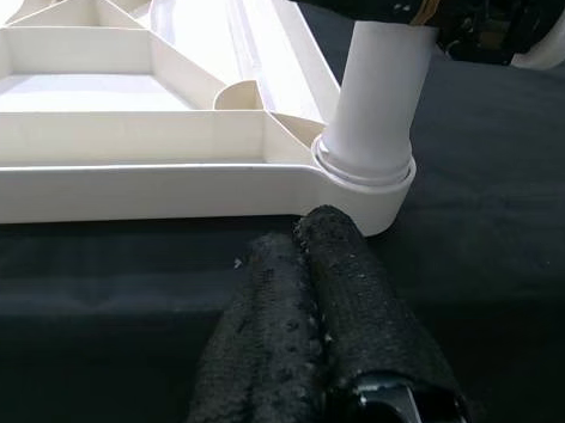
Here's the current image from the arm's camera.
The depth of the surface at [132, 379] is 0.194 m.
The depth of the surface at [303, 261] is 0.080 m.
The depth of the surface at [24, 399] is 0.192 m.
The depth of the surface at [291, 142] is 0.225 m.
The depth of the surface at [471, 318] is 0.214 m.
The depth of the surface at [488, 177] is 0.275 m.
